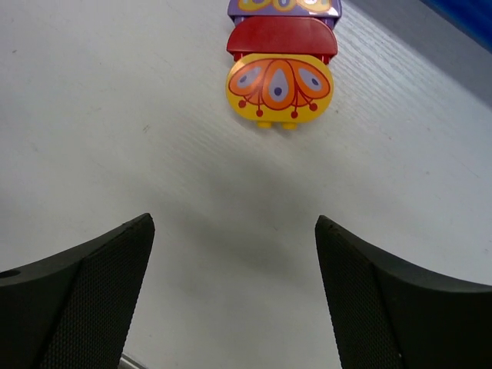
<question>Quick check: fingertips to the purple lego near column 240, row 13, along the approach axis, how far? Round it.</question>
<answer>For the fingertips to be even with the purple lego near column 240, row 13, the arm must advance 10 centimeters.</answer>
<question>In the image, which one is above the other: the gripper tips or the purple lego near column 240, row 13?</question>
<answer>The purple lego near column 240, row 13 appears above the gripper tips in the image.</answer>
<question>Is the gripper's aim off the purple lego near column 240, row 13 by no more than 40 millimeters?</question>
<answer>no</answer>
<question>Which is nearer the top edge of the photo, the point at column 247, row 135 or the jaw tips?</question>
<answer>The point at column 247, row 135 is nearer the top of the photo than the jaw tips.</answer>
